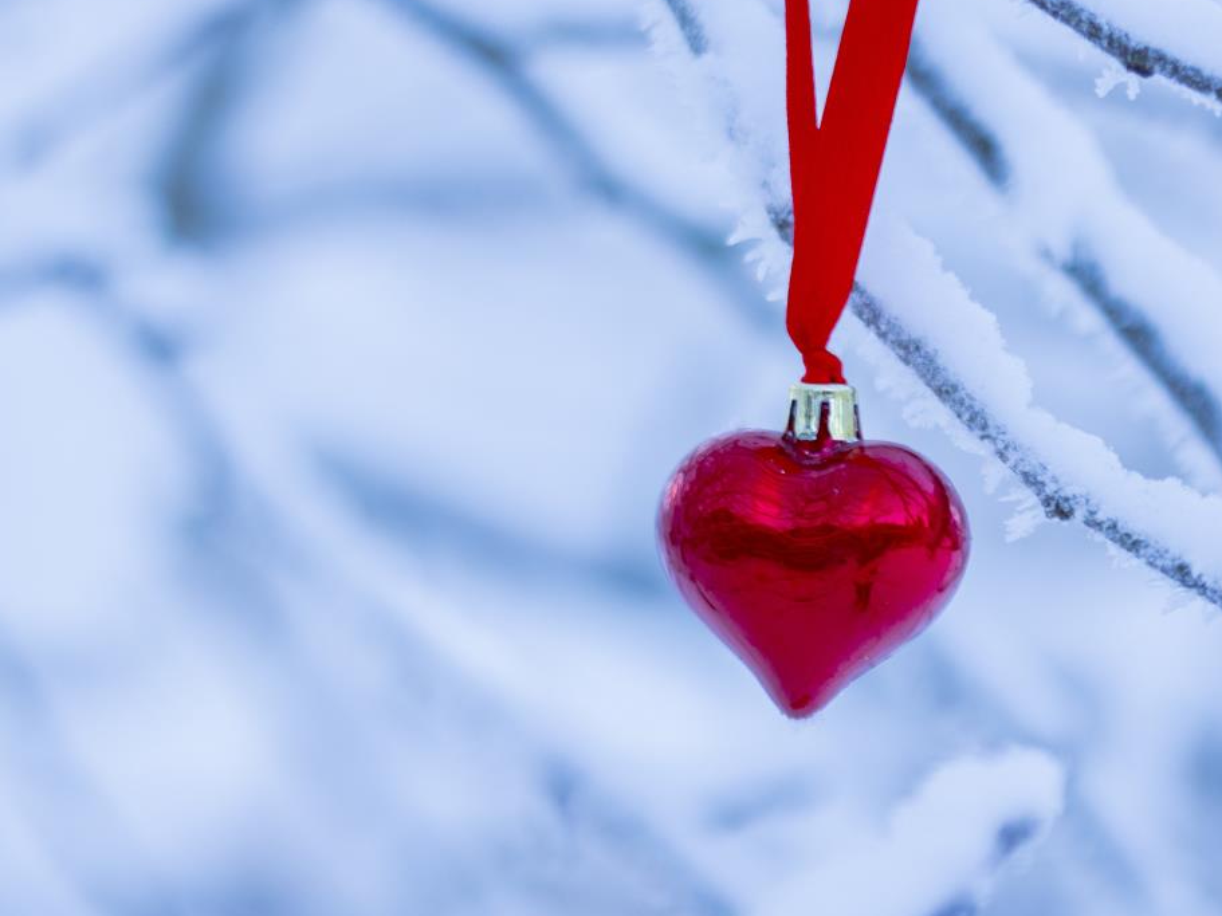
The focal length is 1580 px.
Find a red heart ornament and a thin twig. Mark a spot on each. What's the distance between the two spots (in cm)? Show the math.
Red heart ornament: at (812, 554), depth ~ 26.8 cm
Thin twig: at (1076, 498), depth ~ 24.7 cm
Difference in the image plane ~ 3.9 cm
Depth difference = 26.8 - 24.7 = 2.1 cm
Distance = sqrt(difference in the image plane**2 + depth difference**2) = sqrt(3.9**2 + 2.1**2) = 4.4 cm
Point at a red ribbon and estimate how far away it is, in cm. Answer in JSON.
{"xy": [864, 36], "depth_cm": 25.5}
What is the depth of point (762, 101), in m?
0.275
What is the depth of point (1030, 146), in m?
0.291
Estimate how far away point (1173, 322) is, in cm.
29.4
